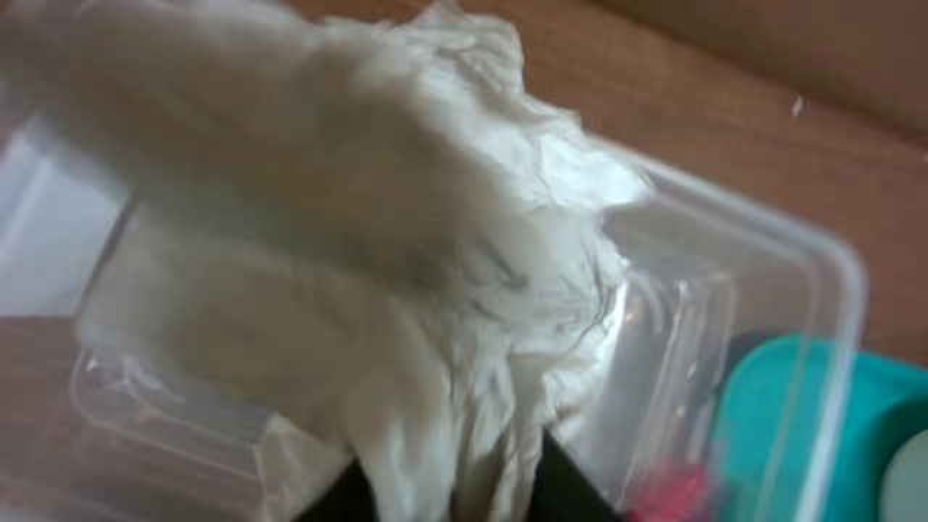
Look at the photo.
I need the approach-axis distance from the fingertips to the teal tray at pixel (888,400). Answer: 14.4 centimeters.
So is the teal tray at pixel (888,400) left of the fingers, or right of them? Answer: Right.
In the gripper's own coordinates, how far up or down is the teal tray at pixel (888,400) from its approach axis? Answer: Down by 12.5 centimeters.
